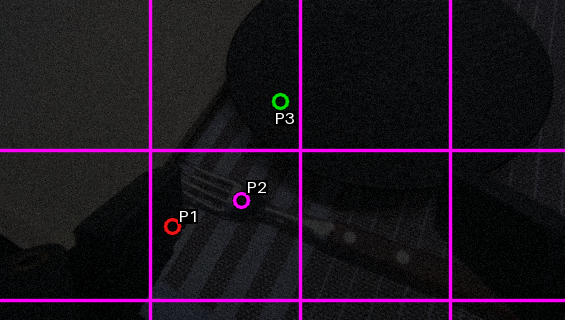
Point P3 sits 19 cm from the camera.
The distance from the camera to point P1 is 8 cm.
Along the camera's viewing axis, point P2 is 18 cm out.
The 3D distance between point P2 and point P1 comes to 9 cm.
